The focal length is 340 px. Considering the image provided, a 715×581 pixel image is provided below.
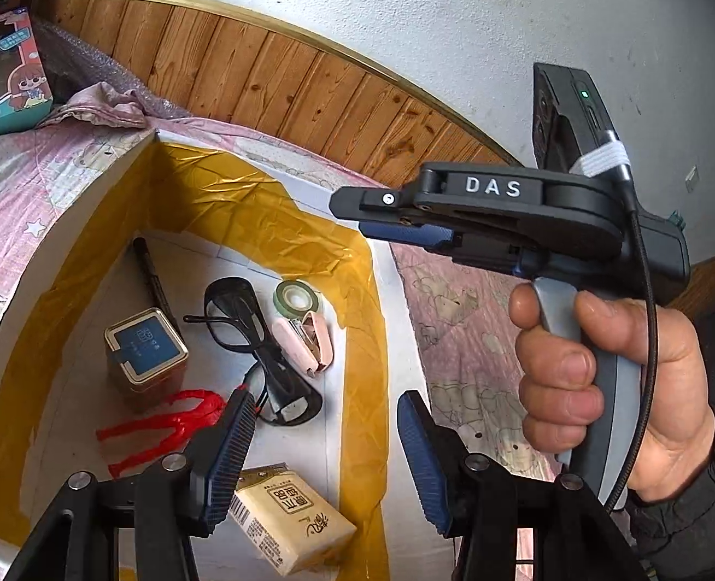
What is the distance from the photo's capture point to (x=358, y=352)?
27.3 centimetres

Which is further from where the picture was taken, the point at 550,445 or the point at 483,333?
the point at 483,333

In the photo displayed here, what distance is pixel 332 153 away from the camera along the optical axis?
0.62 metres

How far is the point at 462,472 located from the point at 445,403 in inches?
12.40

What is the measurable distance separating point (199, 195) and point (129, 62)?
437 mm

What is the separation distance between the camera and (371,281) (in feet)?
0.94

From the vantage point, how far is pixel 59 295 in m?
0.15

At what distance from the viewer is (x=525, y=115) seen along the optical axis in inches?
23.08

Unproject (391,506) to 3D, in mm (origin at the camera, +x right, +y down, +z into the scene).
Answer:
(23, 128, 170)

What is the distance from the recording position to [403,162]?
0.65 metres

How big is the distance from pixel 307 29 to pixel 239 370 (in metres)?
0.54

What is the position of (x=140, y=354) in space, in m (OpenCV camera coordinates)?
(-0.135, 0.039, 0.176)

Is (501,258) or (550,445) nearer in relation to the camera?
(550,445)

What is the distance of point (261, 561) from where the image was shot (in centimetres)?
16.7

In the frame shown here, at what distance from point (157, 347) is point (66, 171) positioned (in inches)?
12.59

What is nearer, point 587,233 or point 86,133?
point 587,233

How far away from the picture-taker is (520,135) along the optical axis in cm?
62.2

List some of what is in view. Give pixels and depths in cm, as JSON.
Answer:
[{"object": "pink stapler", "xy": [304, 345], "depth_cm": 29.1}, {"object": "white cardboard box", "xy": [399, 323], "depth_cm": 22.9}, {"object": "blue-lidded tin", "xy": [146, 350], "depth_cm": 18.0}, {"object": "green tape roll", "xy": [296, 298], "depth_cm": 34.7}, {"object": "black pen", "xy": [154, 282], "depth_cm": 25.9}, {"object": "tissue pack", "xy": [293, 520], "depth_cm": 15.8}]
